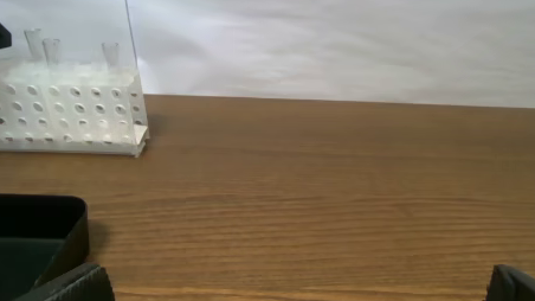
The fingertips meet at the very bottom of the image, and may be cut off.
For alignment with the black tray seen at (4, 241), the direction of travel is left.
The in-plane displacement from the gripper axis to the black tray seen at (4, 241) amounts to 26 cm left and 14 cm down.
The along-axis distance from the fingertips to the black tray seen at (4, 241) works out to 18 cm.
